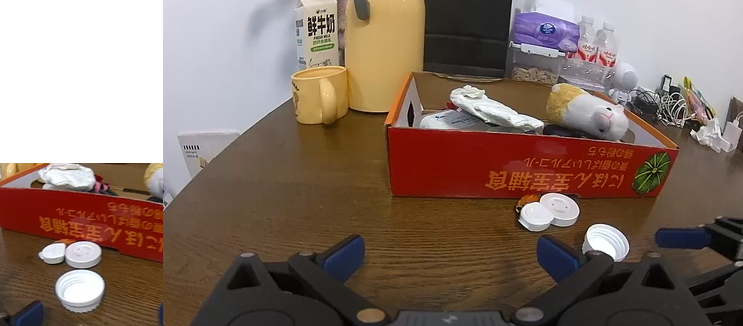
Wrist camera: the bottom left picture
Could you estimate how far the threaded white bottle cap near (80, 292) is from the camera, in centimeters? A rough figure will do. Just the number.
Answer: 17
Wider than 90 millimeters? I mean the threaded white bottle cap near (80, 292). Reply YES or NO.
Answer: NO.
